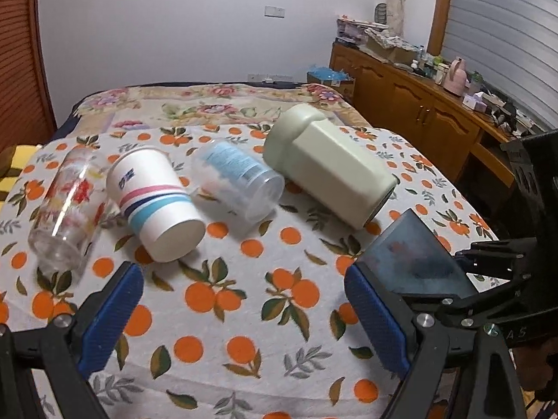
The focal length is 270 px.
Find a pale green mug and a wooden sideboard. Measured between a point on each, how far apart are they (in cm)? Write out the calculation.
Pale green mug: pixel (330, 172), depth ≈ 24.3 cm
Wooden sideboard: pixel (420, 103), depth ≈ 128.1 cm
Gap in the image plane ≈ 110.1 cm
Depth gap = 128.1 - 24.3 = 103.8 cm
Total distance = √(gap in the image plane² + depth gap²) = √(110.1² + 103.8²) = 151.3 cm
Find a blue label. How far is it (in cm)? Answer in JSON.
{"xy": [232, 159], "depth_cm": 24.6}
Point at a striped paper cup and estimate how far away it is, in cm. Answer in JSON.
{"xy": [157, 202], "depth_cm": 19.2}
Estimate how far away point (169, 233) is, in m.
0.19
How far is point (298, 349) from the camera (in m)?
0.17
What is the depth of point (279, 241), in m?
0.24
